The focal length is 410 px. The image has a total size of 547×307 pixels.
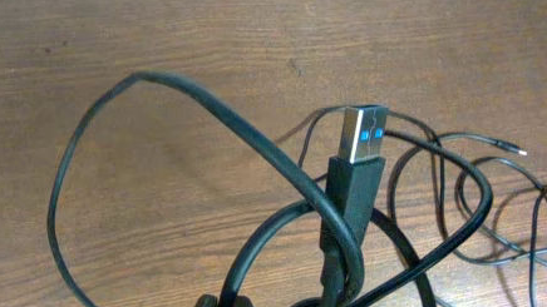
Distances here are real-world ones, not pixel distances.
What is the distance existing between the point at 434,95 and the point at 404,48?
57 millimetres

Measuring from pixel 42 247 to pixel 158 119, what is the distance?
135 mm

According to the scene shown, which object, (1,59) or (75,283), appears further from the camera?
(1,59)

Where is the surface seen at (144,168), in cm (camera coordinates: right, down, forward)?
(-10.5, 1.2, 32.3)

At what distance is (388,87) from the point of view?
1.326 feet

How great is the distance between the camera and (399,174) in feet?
1.23

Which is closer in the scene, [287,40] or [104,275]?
[104,275]

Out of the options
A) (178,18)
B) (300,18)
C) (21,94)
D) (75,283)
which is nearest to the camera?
(75,283)

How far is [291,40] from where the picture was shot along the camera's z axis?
39.6 centimetres

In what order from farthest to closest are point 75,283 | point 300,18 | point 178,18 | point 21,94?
point 300,18
point 178,18
point 21,94
point 75,283

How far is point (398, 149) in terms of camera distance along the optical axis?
0.38 m

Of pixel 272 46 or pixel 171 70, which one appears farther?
pixel 272 46

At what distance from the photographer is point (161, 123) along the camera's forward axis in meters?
0.34

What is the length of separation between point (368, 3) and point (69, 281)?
38.0 centimetres

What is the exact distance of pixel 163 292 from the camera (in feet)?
0.97

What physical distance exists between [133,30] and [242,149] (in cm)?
14.7

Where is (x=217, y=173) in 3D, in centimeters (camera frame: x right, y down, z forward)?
(-4.7, 1.7, 33.6)

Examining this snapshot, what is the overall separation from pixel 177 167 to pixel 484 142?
29.2 centimetres

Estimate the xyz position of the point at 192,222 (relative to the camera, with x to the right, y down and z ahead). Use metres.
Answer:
(-0.065, 0.055, 0.318)

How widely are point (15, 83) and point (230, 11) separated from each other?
0.20 metres

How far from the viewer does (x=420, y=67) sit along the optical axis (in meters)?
0.42

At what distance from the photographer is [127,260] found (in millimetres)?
297

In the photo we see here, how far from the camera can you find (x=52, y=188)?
300 mm
